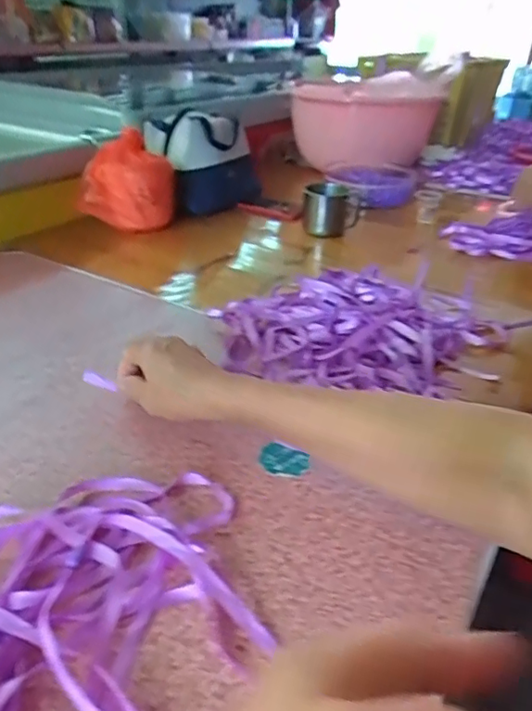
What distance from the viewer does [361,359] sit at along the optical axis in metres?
0.595

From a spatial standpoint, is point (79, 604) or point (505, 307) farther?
point (505, 307)

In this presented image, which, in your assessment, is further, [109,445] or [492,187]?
[492,187]

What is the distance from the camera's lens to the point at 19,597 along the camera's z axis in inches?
13.66

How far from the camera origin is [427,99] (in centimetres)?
115.8

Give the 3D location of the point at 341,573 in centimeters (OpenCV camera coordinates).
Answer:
(5.3, 15.2, 38.3)

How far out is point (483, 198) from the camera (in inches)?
44.70

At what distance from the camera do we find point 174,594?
36.5 cm

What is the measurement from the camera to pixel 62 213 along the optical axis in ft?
3.134

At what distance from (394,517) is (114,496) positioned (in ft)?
0.716

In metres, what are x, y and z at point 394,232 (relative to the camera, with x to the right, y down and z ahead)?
(0.222, -0.212, 0.948)

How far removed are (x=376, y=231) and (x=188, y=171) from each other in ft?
1.235

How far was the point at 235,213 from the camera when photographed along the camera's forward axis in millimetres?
1069

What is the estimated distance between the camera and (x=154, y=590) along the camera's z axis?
36.7 cm

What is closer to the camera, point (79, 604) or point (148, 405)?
point (79, 604)

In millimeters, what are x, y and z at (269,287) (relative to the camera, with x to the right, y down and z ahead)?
(5, -102, 822)

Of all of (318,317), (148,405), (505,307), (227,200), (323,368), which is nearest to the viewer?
(148,405)

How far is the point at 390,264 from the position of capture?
0.991 metres

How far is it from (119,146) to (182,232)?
178 millimetres

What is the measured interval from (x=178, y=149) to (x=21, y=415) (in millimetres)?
675

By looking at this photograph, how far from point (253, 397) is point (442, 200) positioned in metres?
0.776

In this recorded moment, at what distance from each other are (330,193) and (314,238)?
82 millimetres

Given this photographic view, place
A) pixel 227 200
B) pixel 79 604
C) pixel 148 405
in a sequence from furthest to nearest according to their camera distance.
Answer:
pixel 227 200, pixel 148 405, pixel 79 604
